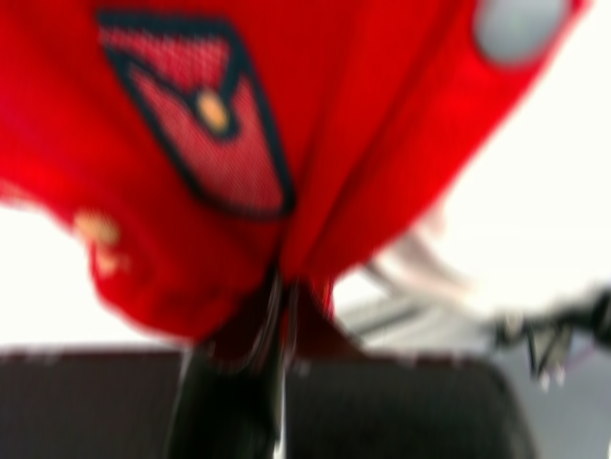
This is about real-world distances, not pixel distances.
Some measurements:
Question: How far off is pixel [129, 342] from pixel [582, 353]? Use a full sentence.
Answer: Measured in 3D, the distance from pixel [582, 353] to pixel [129, 342] is 57.7 cm.

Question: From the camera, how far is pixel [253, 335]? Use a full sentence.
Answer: Along the camera's viewing axis, pixel [253, 335] is 8.3 cm out.

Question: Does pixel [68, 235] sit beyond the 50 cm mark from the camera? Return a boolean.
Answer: false

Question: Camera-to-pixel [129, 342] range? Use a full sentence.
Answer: Seen from the camera, pixel [129, 342] lies at a depth of 27.8 cm.

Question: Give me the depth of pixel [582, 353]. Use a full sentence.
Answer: From the viewpoint of this photo, pixel [582, 353] is 51.6 cm away.

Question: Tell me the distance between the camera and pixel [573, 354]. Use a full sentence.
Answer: In camera coordinates, pixel [573, 354] has a depth of 50.7 cm.

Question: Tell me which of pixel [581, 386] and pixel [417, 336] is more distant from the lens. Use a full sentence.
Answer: Of pixel [581, 386] and pixel [417, 336], the more remote from the camera is pixel [581, 386].

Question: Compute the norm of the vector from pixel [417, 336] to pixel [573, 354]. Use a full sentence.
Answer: The segment joining pixel [417, 336] and pixel [573, 354] has a length of 27.9 cm.

